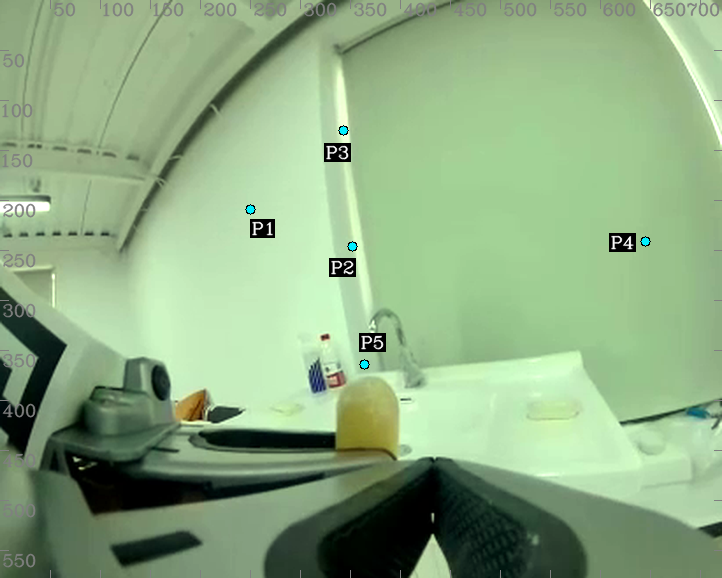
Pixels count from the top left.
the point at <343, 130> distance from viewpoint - 48.9 inches
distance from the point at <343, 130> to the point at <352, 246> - 23.5 inches
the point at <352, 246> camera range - 45.2 inches
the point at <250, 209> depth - 53.9 inches
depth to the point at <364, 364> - 40.5 inches
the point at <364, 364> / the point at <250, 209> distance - 38.2 inches
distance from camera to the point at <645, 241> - 22.8 inches
